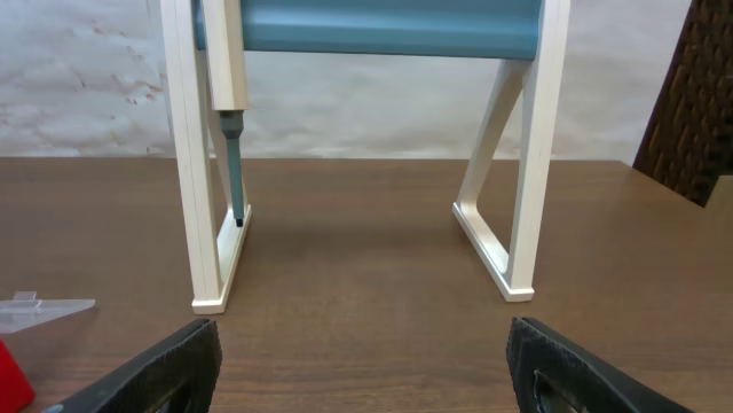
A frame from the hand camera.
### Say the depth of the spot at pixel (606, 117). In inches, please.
Roughly 25.7 in.

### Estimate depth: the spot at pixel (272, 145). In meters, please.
Roughly 0.615 m.

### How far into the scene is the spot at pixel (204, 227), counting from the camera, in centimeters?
Roughly 30.7 cm.

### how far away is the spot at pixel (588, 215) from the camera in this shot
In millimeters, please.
Roughly 504 mm.

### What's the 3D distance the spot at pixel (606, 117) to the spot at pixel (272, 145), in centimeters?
Roughly 57.9 cm.

